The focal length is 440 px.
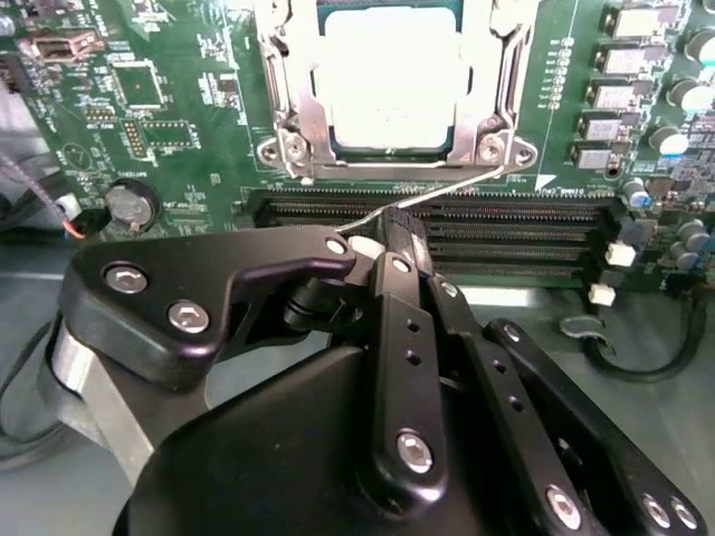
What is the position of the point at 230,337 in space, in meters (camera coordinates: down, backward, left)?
(0.016, -0.098, 0.028)

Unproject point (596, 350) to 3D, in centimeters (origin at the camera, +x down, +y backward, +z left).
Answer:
(3.3, -17.2, -9.4)

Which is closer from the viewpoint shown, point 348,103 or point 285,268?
point 285,268

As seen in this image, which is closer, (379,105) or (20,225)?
(379,105)

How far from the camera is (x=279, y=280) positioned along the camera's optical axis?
0.324 feet

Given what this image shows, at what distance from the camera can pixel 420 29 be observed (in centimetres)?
13.0

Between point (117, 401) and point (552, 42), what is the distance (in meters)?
0.15

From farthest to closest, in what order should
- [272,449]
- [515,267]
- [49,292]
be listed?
[49,292] → [515,267] → [272,449]

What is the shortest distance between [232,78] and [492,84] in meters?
0.09

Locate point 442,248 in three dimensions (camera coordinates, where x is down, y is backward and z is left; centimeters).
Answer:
(-0.7, -18.3, -3.6)

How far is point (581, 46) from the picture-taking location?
13.3cm

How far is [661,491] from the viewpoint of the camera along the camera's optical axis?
8.1 cm

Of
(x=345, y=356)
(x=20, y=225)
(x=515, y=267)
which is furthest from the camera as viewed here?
(x=20, y=225)

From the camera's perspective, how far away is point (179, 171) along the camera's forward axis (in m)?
0.18

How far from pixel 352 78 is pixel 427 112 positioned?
1.05 inches

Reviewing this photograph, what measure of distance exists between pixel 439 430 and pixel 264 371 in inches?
4.64

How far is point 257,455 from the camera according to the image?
0.06 meters

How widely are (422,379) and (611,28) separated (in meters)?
0.12

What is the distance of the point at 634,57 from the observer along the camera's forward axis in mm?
127

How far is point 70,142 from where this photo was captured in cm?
18.0

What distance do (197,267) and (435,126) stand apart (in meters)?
0.10

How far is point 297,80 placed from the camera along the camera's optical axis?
14.5 cm

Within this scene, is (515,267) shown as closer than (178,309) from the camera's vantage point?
No
